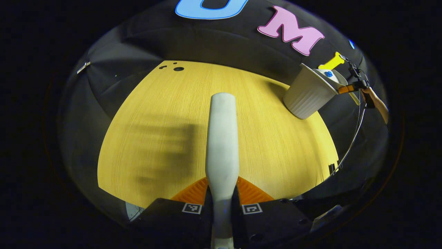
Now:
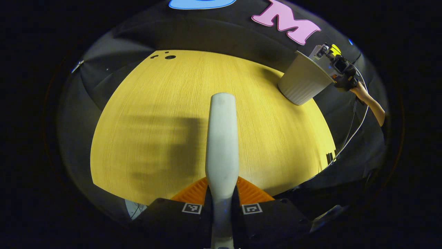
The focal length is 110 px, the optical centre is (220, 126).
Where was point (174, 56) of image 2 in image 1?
[183, 68]
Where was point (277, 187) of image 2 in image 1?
[279, 197]
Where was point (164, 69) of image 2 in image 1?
[173, 81]
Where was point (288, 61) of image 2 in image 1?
[293, 74]
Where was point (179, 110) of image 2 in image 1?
[187, 121]
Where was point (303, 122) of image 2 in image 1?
[306, 136]
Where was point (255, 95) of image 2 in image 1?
[260, 109]
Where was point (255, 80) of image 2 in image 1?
[261, 94]
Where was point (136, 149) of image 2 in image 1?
[143, 156]
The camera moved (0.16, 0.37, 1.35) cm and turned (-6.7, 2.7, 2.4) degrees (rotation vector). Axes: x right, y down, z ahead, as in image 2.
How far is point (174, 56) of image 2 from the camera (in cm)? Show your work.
Match in image 1: (183, 68)
Lens distortion: too large to triangulate
Depth by eye ≈ 41.4 cm
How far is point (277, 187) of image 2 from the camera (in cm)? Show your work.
Match in image 1: (279, 197)
Lens distortion: too large to triangulate
Depth by eye ≈ 23.2 cm
